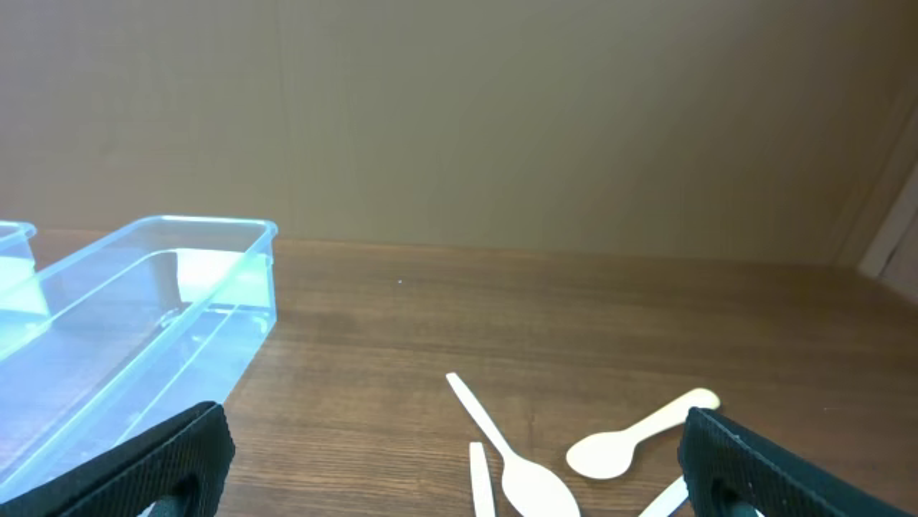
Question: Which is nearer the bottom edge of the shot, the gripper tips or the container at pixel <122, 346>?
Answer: the gripper tips

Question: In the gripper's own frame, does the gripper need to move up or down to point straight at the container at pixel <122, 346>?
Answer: down

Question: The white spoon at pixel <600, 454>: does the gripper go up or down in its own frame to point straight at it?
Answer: down

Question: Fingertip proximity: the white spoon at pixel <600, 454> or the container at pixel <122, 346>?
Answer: the white spoon

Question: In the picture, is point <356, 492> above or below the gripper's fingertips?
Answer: below

